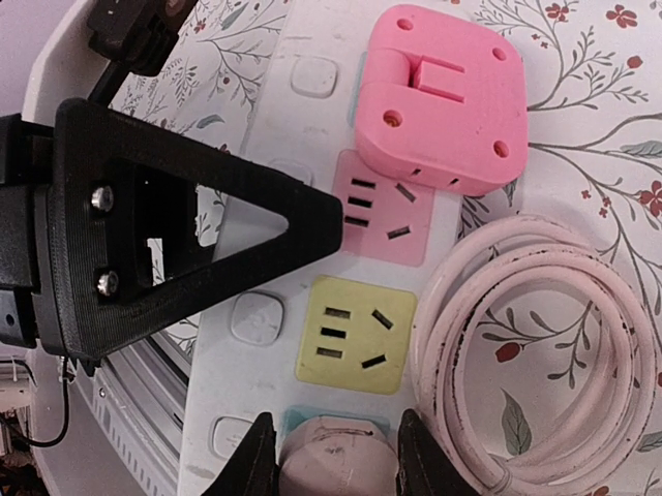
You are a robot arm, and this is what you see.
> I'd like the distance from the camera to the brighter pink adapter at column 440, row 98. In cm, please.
9.6 cm
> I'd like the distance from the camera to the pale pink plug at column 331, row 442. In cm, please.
7.8 cm
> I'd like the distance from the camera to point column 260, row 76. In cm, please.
21.8 cm
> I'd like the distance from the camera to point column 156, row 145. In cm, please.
7.4 cm
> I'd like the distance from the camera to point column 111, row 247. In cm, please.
7.5 cm
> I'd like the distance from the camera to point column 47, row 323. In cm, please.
6.9 cm
